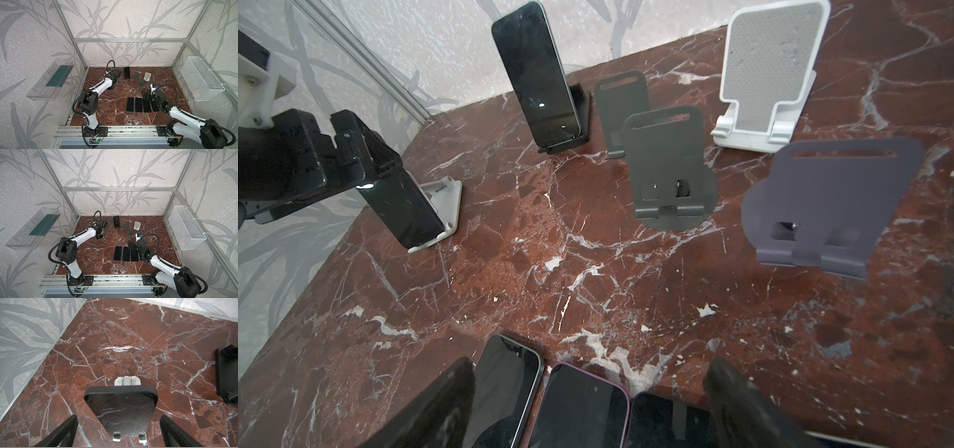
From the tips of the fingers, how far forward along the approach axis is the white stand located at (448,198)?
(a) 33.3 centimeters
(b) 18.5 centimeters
a
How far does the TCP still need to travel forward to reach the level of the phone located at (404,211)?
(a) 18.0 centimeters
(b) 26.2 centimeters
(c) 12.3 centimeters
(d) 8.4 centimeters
b
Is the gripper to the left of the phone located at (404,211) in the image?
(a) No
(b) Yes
a
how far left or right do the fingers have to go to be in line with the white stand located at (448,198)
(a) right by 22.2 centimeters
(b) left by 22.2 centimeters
b
